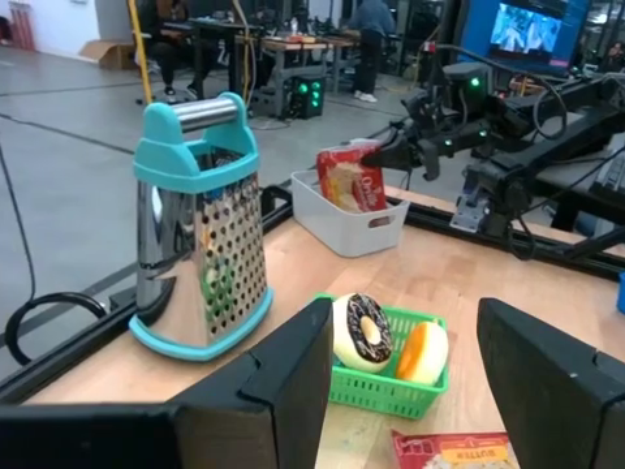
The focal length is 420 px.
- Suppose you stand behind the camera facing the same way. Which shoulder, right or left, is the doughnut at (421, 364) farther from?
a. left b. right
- a.
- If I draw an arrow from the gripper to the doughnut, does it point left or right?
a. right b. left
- a.
